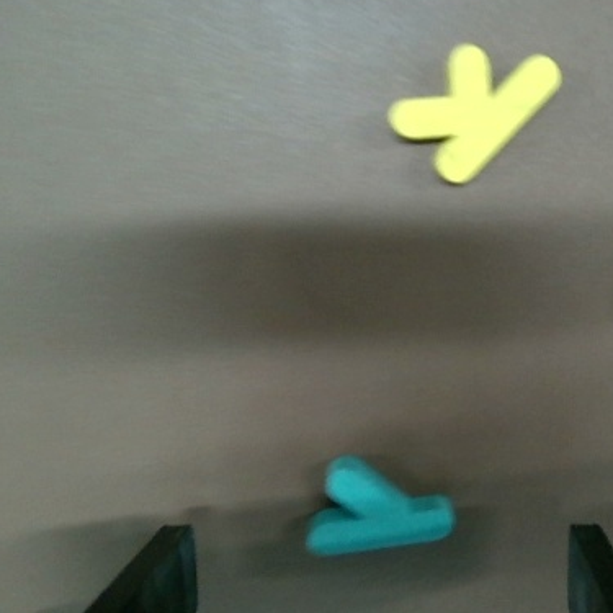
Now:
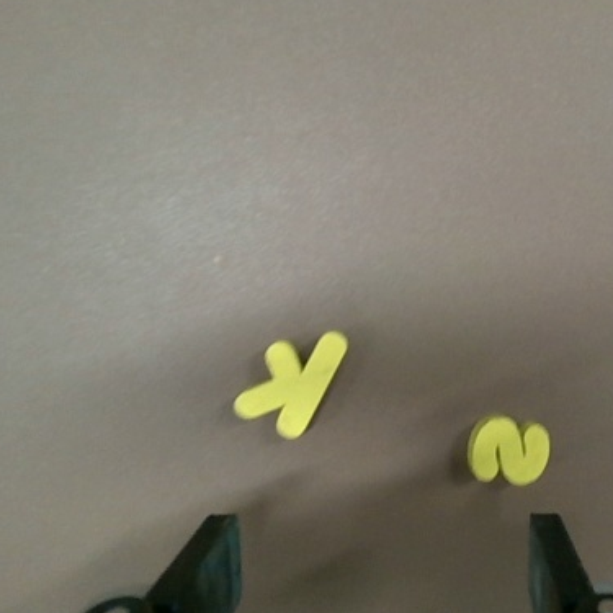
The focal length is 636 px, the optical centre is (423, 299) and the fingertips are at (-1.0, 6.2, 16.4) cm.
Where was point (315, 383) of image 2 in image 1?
[503, 118]
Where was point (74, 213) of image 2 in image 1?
out of view
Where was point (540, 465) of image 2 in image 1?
out of view
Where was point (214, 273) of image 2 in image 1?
out of view
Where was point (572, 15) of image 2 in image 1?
out of view
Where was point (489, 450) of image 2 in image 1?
out of view
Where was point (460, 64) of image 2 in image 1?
out of view
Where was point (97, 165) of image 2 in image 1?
out of view
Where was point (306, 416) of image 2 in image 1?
[481, 158]
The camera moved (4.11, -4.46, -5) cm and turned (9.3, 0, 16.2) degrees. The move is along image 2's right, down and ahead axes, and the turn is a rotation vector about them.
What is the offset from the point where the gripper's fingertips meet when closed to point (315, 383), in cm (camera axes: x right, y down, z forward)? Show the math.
In image 1: (503, 118)
Lens distortion: small
Corrected for the turn = (503, 118) rotated by (-9.3, 0, -16.2) degrees = (463, 210)
Parallax in y = 210 - 383 = -173 px
Pixels from centre = 210 - 299 = -89 px
Depth = (focal length * move down - pixels from centre * move ahead) / parallax = (636 * (-4.46) - (-89) * (-5)) / (-173) = (-2836.56 - 445) / (-173) = -3281.56 / (-173) = 19.0 cm
Right of the camera = (x - centre x) * depth / focal length = (315 - 423) * 19.0 / 636 = -3.2 cm
Down from the camera = (y - centre y) * depth / focal length = (383 - 299) * 19.0 / 636 = 2.5 cm
Offset = (right, down, depth) - fingertips = (-3.2, 2.5, 19.0) - (-1.0, 6.2, 16.4) = (-2.2, -3.7, 2.6) cm
Between the fingers? no
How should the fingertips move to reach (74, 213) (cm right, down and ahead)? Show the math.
In image 1: out of view, so can't triangulate
Depth ~ 18.1 cm
Right of the camera = (x - centre x) * depth / focal length = (74 - 423) * 18.1 / 636 = -9.9 cm
Down from the camera = (y - centre y) * depth / focal length = (213 - 299) * 18.1 / 636 = -2.4 cm
Offset = (right, down, depth) - fingertips = (-9.9, -2.4, 18.1) - (-1.0, 6.2, 16.4) = (-8.9, -8.6, 1.7) cm
Between the fingers? no
